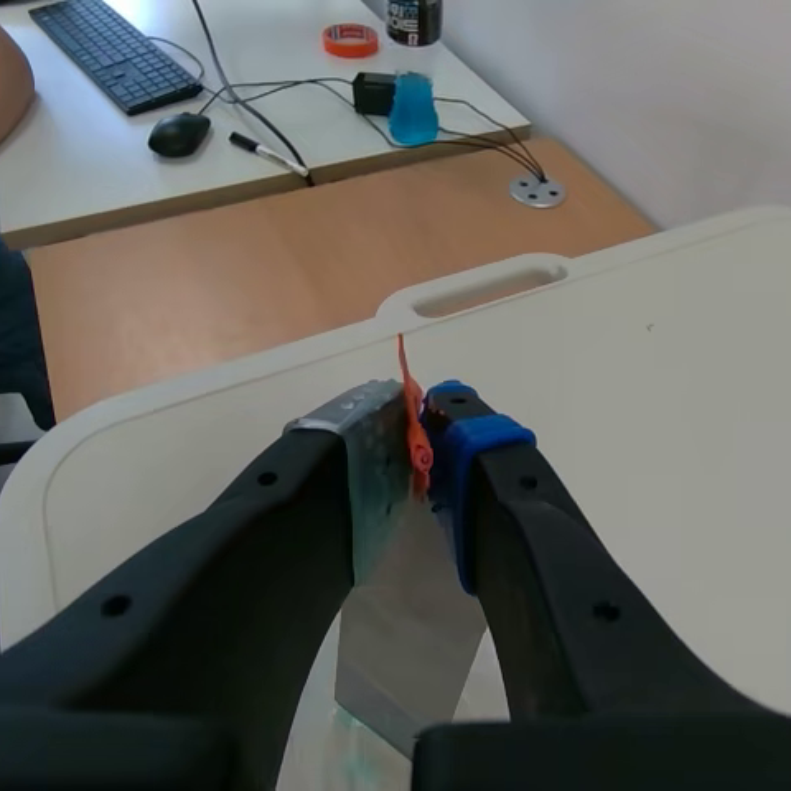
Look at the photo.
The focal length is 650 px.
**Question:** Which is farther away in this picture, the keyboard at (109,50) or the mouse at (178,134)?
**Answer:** keyboard

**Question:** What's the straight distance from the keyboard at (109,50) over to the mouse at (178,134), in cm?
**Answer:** 29.6

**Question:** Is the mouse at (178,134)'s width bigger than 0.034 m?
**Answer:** yes

